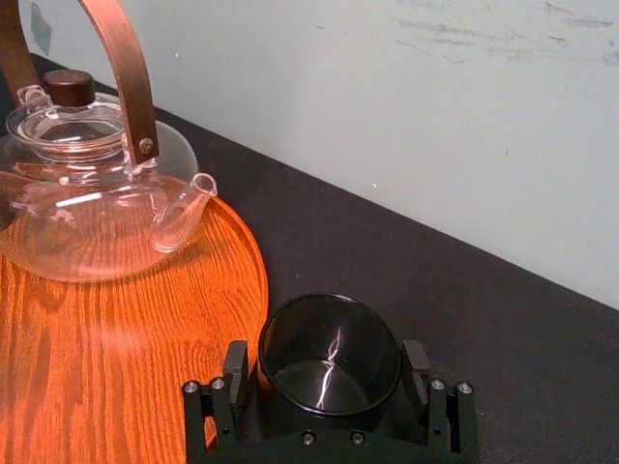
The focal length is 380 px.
Where along the depth axis is point (501, 23), counting from the camera? (Unit: cm) Reply in plain English.
Answer: The range from the camera to point (501, 23) is 26.6cm.
Need the farther of point (467, 234) and point (60, 201) from the camera. Reply in plain English.
Answer: Between point (467, 234) and point (60, 201), the object deeper in the scene is point (467, 234).
What's the z-distance of point (163, 135) from the camera? (Unit: cm) Reply in plain English.
Answer: The range from the camera to point (163, 135) is 27.0cm.
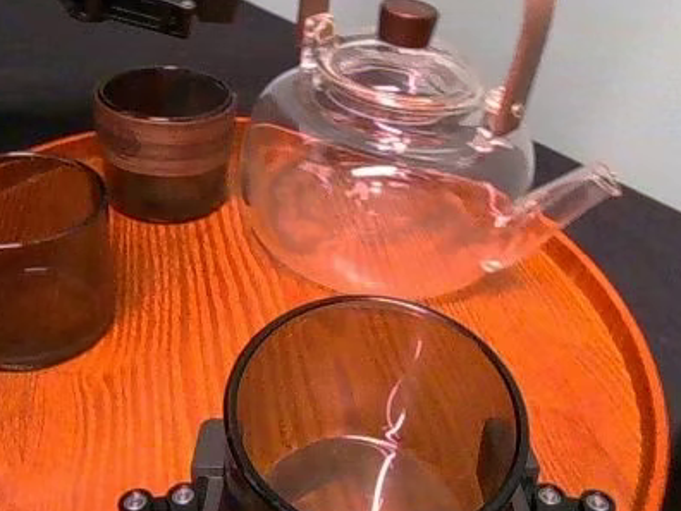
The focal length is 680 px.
Where along the depth axis is point (563, 257), counting from the camera? (Unit: cm) Reply in plain English.
Answer: The range from the camera to point (563, 257) is 35.9cm.
Need the farther of point (521, 264) and point (289, 200) from the camera. Reply in plain English.
Answer: Between point (521, 264) and point (289, 200), the object deeper in the scene is point (521, 264).
What's the z-distance of point (578, 370) from the camera? (Unit: cm) Reply in plain English.
Answer: The range from the camera to point (578, 370) is 29.8cm.
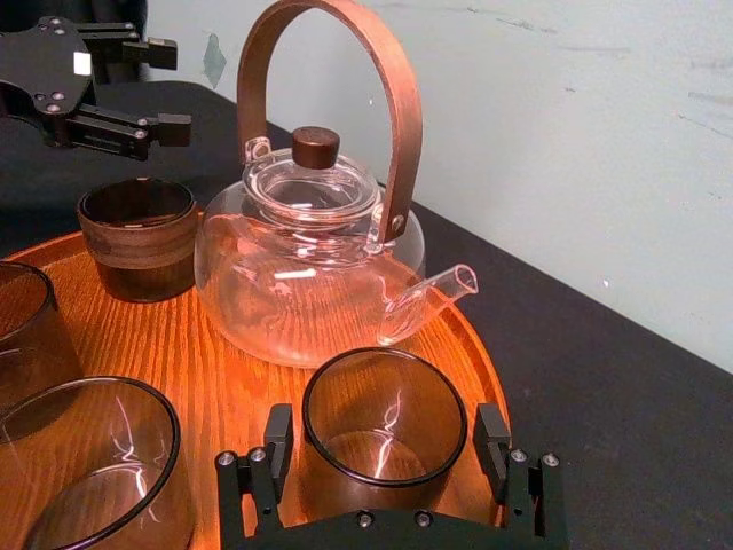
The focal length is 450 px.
Where along the depth axis is point (148, 484), counting from the camera? (Unit: cm) Reply in plain English.
Answer: The range from the camera to point (148, 484) is 20.3cm.
Need the farther of point (592, 503) and point (102, 173) from the camera. Reply in plain English.
Answer: Between point (592, 503) and point (102, 173), the object deeper in the scene is point (102, 173).
What's the z-distance of point (613, 233) from the camera? (Unit: cm) Reply in plain English.
Answer: The range from the camera to point (613, 233) is 35.2cm.
